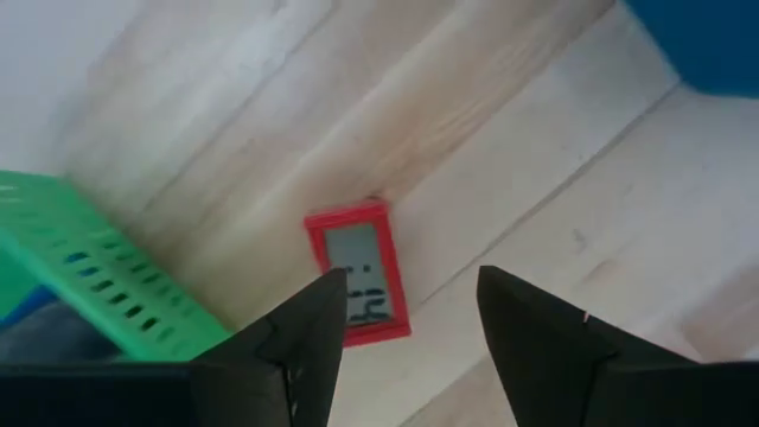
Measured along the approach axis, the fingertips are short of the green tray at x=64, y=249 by 27 mm.
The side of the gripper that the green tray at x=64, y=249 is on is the left.
